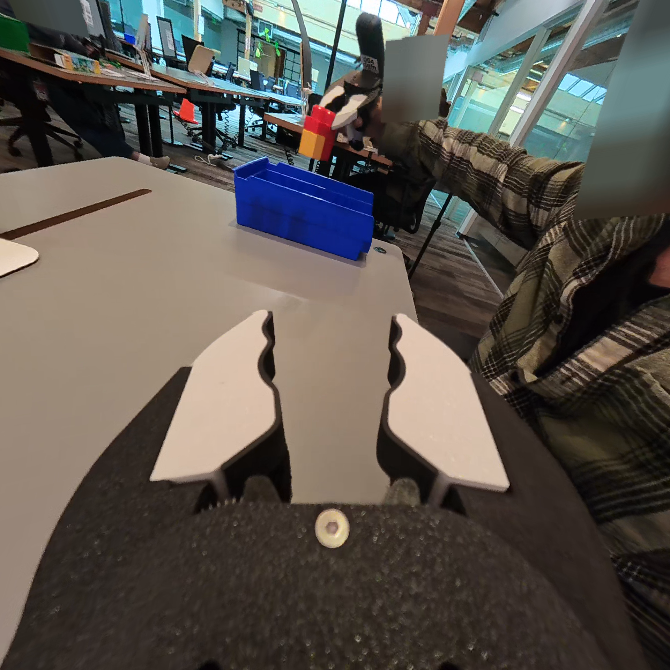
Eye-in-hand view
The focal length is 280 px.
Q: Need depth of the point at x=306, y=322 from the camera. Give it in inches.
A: about 16.0 in
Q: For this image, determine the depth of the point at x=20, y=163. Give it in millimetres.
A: about 2094 mm
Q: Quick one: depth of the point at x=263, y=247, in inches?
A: about 21.6 in
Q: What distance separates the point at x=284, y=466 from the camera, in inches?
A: about 9.5 in
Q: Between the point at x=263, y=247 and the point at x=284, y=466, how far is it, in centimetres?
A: about 42.8 cm
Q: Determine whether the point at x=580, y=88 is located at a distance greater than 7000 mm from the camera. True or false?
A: false
